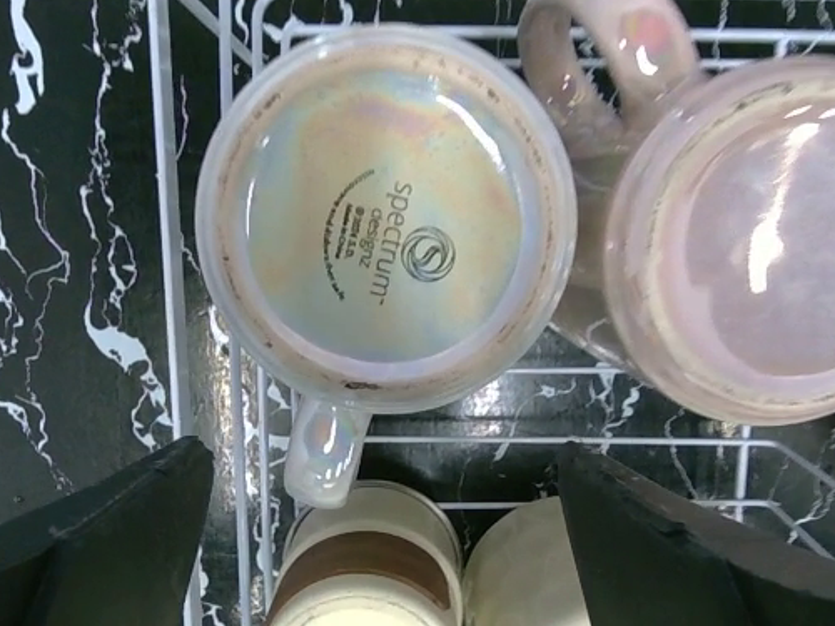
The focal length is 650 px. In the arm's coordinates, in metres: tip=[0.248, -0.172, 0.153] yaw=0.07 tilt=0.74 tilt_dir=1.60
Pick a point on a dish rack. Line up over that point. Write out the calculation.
Dish rack: pixel (261, 29)
Where the gripper would land: (377, 373)
Error right in the image ~ -0.049 m
Error up in the image ~ 0.143 m
Image right, in the arm's axes = (cos(yaw), sin(yaw)) = (cos(0.07), sin(0.07)) = (0.998, 0.070)
Image up, in the arm's axes = (-sin(yaw), cos(yaw)) = (-0.070, 0.998)
Move = error right * image right + error up * image up = -0.049 * (0.998, 0.070) + 0.143 * (-0.070, 0.998) = (-0.059, 0.139) m
Goal = tip + move = (0.248, -0.172) + (-0.059, 0.139) = (0.189, -0.033) m
Distance to move = sqrt((-0.059)**2 + 0.139**2) = 0.151 m
Lined up already (within 0.02 m)? 0.151 >= 0.02, so no
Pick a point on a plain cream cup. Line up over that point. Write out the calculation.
Plain cream cup: pixel (528, 620)
Where the gripper would land: (377, 373)
Error right in the image ~ 0.047 m
Error up in the image ~ -0.066 m
Image right, in the arm's axes = (cos(yaw), sin(yaw)) = (cos(0.07), sin(0.07)) = (0.998, 0.070)
Image up, in the arm's axes = (-sin(yaw), cos(yaw)) = (-0.070, 0.998)
Move = error right * image right + error up * image up = 0.047 * (0.998, 0.070) + (-0.066) * (-0.070, 0.998) = (0.052, -0.063) m
Goal = tip + move = (0.248, -0.172) + (0.052, -0.063) = (0.300, -0.235) m
Distance to move = sqrt(0.052**2 + (-0.063)**2) = 0.082 m
Lined up already (within 0.02 m)? 0.082 >= 0.02, so no
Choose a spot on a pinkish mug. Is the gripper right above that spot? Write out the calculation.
Pinkish mug: pixel (750, 271)
Where the gripper would land: (377, 373)
Error right in the image ~ 0.082 m
Error up in the image ~ 0.043 m
Image right, in the arm's axes = (cos(yaw), sin(yaw)) = (cos(0.07), sin(0.07)) = (0.998, 0.070)
Image up, in the arm's axes = (-sin(yaw), cos(yaw)) = (-0.070, 0.998)
Move = error right * image right + error up * image up = 0.082 * (0.998, 0.070) + 0.043 * (-0.070, 0.998) = (0.079, 0.049) m
Goal = tip + move = (0.248, -0.172) + (0.079, 0.049) = (0.327, -0.123) m
Distance to move = sqrt(0.079**2 + 0.049**2) = 0.093 m
Lined up (within 0.02 m)? 0.093 >= 0.02, so no
